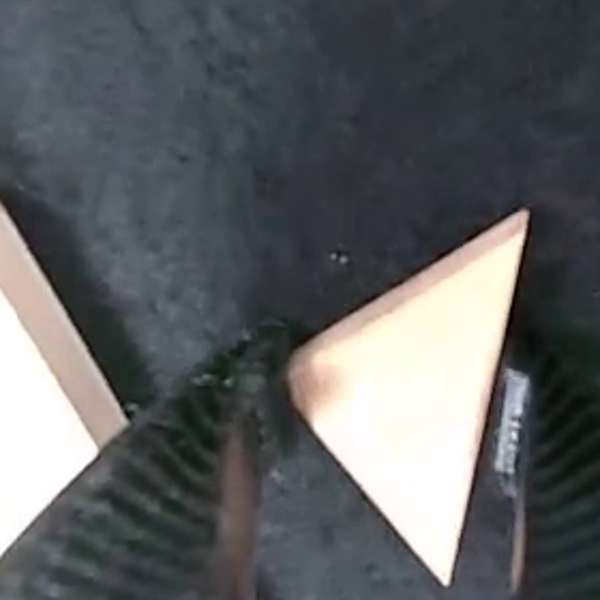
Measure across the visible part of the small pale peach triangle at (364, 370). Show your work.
Actual span: about 2.2 cm
Opposite edges: (296, 355), (489, 398)
Span in pixels = sqrt((489 - 296)^2 + (398 - 355)^2) = 198 px
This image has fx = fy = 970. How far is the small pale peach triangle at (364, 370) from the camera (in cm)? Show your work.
Distance from the camera = focal length * actual span / span in pixels = 970 * 2.2 / 198 = 10.8 cm
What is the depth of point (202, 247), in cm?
10.7
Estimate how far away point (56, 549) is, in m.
0.089
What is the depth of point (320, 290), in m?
0.108
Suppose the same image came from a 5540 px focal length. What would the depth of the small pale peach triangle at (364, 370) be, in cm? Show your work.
Distance from the camera = focal length * actual span / span in pixels = 5540 * 2.2 / 198 = 61.6 cm
